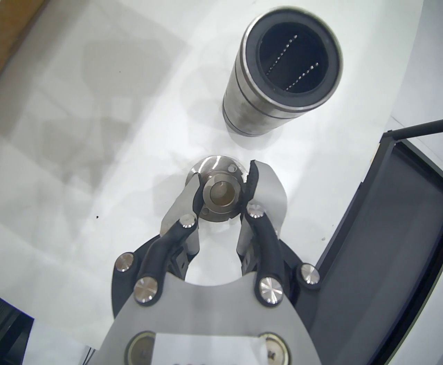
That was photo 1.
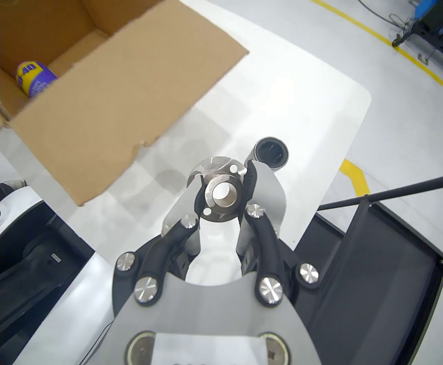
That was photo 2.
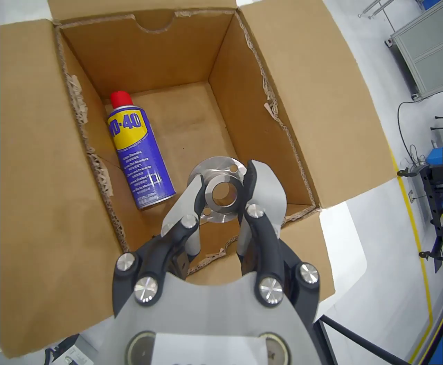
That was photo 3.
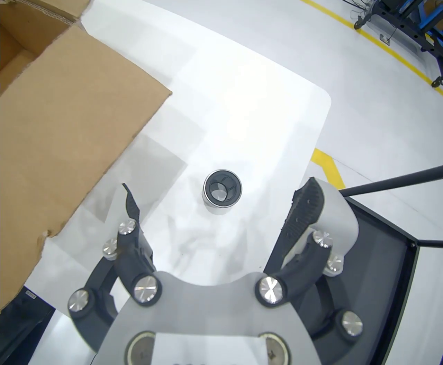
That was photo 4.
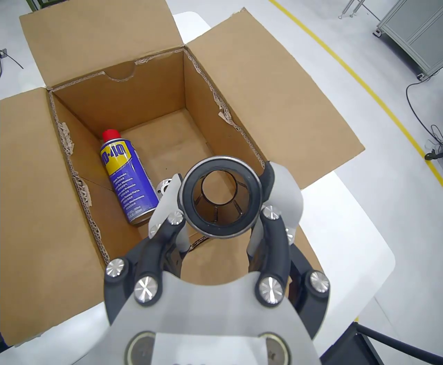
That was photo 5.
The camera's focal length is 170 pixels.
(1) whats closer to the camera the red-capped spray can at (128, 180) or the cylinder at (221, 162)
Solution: It looks like the cylinder is nearer.
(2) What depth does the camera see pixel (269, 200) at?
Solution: About 8.7 cm.
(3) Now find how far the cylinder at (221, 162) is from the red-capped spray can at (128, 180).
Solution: Around 24.6 cm, point to point.
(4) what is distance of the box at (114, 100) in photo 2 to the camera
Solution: It's about 15.3 cm away.
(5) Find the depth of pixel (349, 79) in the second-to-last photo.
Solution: Its depth is about 121.5 cm.
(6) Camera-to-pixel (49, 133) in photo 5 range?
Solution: Somewhere near 20.4 cm.
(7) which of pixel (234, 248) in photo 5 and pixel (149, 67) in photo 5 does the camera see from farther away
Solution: Probably pixel (149, 67) in photo 5.
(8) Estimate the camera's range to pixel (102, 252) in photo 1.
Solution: 14.3 cm.
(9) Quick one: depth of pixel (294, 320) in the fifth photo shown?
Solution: About 5.1 cm.
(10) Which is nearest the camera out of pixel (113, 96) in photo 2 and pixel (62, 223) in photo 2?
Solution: Pixel (113, 96) in photo 2 sits closer.
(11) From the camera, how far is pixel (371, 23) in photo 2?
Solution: Maybe 138.8 cm.
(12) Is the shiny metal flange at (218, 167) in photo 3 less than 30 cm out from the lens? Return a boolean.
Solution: true
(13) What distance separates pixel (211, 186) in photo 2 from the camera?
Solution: Maybe 11.7 cm.
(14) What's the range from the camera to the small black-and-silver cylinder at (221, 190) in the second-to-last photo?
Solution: That's 25.0 cm.
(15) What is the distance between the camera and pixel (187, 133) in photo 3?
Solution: Somewhere near 33.9 cm.
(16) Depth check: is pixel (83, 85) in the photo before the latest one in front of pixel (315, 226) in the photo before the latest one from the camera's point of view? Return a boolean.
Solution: false
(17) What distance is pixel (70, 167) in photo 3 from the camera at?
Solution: I'd say 14.1 cm.
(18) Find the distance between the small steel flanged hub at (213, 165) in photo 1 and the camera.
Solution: That's 13.1 cm.
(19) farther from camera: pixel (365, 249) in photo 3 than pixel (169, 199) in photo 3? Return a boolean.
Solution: true
